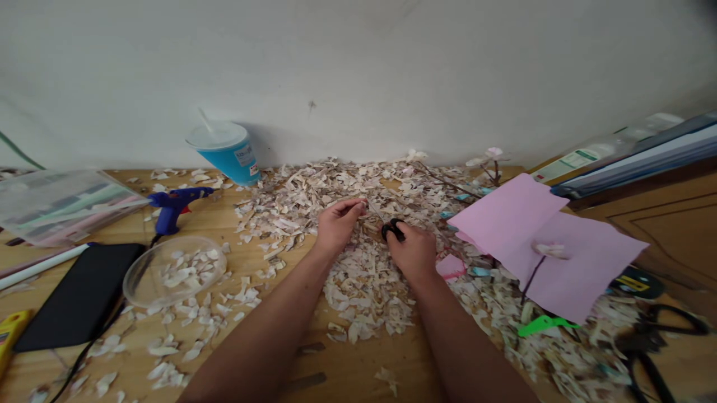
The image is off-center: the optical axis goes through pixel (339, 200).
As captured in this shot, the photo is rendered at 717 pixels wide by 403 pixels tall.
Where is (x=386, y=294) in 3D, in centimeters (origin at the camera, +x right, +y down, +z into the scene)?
(7.6, 20.3, 29.0)

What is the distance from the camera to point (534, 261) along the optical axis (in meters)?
0.330

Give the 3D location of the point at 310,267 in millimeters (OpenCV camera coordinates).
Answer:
(-42, 127, 258)

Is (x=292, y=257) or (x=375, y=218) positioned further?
(x=375, y=218)

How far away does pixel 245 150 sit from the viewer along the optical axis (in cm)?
31.7

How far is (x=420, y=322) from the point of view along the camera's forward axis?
0.271m

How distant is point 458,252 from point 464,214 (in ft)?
0.334

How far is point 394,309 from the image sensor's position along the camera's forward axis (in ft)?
0.913

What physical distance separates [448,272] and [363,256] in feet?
0.517

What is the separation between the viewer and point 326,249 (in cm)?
27.4

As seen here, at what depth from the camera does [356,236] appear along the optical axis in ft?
1.158

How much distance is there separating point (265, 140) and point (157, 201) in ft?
0.774

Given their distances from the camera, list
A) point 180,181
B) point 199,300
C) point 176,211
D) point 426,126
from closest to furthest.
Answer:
point 199,300 < point 176,211 < point 180,181 < point 426,126

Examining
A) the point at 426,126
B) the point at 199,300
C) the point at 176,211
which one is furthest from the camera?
the point at 426,126

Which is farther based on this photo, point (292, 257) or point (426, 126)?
point (426, 126)

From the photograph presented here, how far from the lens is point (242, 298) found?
0.276 metres

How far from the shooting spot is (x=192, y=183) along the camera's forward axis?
0.403 meters

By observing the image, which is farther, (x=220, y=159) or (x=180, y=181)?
(x=180, y=181)

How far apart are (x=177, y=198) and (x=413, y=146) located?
53.2cm

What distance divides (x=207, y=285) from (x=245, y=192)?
0.767ft

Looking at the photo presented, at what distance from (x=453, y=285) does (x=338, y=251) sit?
221 mm

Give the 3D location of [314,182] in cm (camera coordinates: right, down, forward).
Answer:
(-5.8, -5.5, 40.6)

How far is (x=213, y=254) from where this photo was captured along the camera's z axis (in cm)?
30.6
